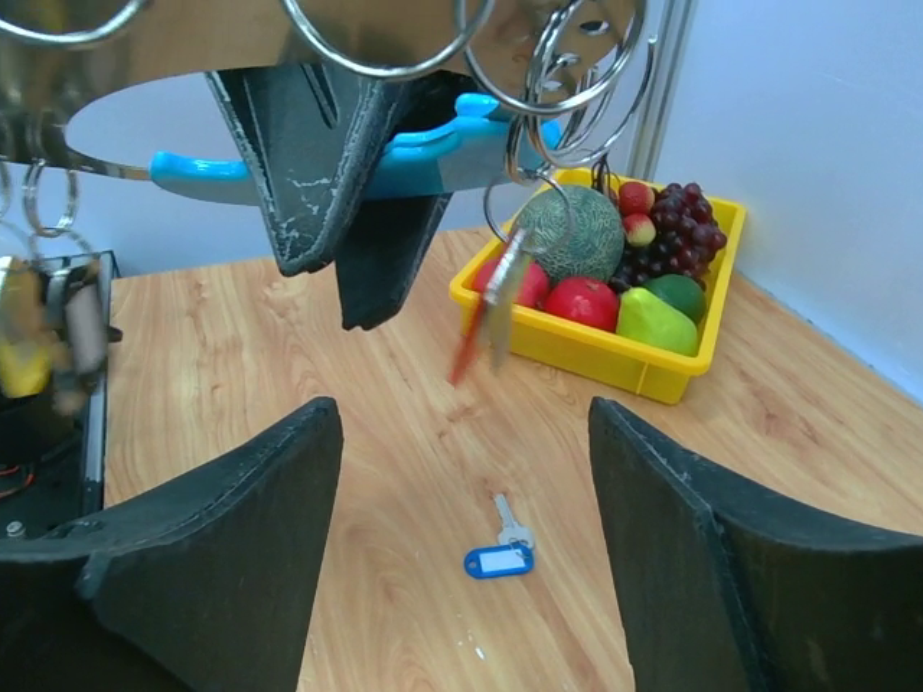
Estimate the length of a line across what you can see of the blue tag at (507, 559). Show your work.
Actual size ≈ 4.8 cm
Edges: (464, 565), (533, 557)
Size in pixels = √((533 - 464)² + (565 - 557)²) = 69 px
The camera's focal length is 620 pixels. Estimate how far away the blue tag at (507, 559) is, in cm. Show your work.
Depth = focal length × actual size / size in pixels = 620 × 4.8 / 69 = 43.1 cm
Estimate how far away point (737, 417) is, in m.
0.564
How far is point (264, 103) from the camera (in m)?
0.152
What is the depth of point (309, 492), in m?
0.120
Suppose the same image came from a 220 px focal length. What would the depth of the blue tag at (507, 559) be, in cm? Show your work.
Depth = focal length × actual size / size in pixels = 220 × 4.8 / 69 = 15.3 cm
